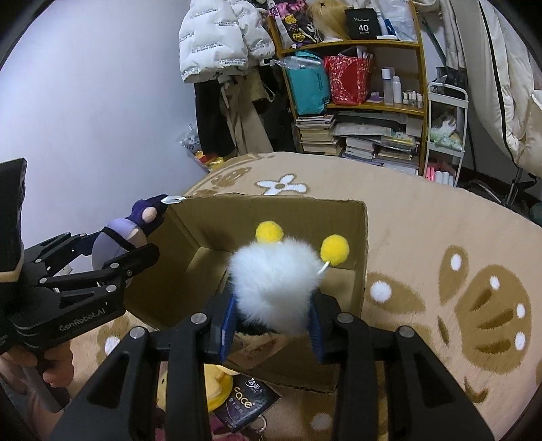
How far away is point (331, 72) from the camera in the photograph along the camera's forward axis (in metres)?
0.76

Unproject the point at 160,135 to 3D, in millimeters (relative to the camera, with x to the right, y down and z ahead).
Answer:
(-648, -526, 1027)

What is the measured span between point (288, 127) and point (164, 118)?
2.445ft

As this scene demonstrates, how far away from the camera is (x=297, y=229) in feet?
0.70

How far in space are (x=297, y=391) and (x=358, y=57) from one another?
3.565ft

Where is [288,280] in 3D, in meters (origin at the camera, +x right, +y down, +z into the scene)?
(0.008, 0.025, 0.094)

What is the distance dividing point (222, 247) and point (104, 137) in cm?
107.6

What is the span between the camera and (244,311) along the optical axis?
3.71 inches

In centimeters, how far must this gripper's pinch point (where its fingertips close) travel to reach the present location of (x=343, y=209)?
9.1

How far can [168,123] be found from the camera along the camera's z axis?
1.04 metres

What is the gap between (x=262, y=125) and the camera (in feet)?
3.48

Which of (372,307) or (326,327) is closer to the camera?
(326,327)

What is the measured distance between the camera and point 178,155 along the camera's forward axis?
3.824 ft

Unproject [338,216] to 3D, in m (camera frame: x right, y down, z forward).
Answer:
(0.061, -0.008, 0.180)

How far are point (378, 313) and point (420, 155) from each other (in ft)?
3.14

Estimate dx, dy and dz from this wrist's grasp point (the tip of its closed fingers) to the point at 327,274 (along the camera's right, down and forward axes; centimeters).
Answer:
(6.8, 2.4, 11.3)

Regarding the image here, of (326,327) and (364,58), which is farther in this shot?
(364,58)

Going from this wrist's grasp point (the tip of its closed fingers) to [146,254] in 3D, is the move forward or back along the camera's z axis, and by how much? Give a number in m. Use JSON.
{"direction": "forward", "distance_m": 0.021}

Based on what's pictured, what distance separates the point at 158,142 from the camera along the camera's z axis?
40.76 inches

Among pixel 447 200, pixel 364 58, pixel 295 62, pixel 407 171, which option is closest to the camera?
pixel 447 200

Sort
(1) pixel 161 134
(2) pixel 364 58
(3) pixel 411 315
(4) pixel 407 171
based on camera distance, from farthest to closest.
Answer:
(1) pixel 161 134 > (4) pixel 407 171 > (2) pixel 364 58 > (3) pixel 411 315

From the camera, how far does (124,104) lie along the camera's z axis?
2.623 ft

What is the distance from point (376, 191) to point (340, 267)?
18.7cm

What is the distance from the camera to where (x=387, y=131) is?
839mm

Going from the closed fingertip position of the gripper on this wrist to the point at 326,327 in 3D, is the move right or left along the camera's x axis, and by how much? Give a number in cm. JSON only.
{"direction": "right", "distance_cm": 2.1}

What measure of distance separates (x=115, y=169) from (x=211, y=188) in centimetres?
83.0

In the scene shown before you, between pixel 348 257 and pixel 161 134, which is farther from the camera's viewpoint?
pixel 161 134
